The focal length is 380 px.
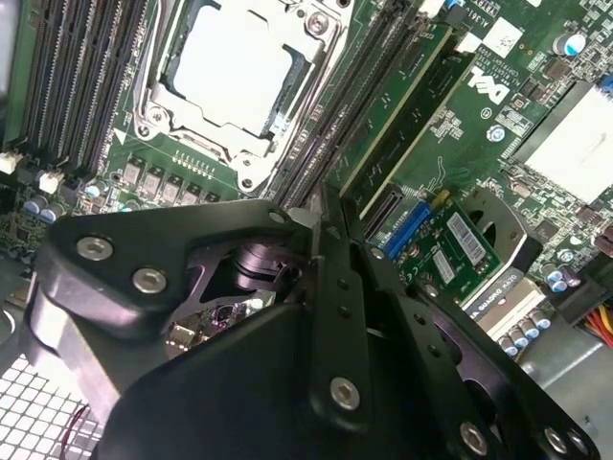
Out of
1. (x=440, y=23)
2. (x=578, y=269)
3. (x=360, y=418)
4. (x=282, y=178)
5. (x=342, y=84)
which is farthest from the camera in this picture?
(x=578, y=269)

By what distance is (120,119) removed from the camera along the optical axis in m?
0.183

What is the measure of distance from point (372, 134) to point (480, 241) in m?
0.063

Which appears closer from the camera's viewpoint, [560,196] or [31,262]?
[560,196]

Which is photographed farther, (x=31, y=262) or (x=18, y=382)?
(x=18, y=382)

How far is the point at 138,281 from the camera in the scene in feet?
0.234

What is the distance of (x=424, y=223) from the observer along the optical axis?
192 mm

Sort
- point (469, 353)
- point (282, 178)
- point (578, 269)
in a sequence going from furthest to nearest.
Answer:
1. point (578, 269)
2. point (282, 178)
3. point (469, 353)

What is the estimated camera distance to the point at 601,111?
16.3 cm

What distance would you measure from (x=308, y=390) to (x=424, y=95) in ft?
0.451

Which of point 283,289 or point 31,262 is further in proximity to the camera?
point 31,262

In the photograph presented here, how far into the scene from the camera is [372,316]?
0.356 feet

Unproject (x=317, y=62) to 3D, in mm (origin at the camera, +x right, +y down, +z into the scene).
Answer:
(5, -71, 164)

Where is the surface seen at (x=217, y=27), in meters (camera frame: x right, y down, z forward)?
(-0.036, -0.083, 0.156)

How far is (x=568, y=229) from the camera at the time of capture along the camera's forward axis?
8.11 inches

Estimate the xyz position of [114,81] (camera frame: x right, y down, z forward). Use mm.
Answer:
(-87, -66, 172)

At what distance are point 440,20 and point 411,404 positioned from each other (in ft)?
0.463

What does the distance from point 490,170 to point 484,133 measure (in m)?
0.020

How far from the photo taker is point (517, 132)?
0.592 ft

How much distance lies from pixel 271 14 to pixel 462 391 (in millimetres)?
150

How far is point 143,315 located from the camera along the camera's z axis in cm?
6.7

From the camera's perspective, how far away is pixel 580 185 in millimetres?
181
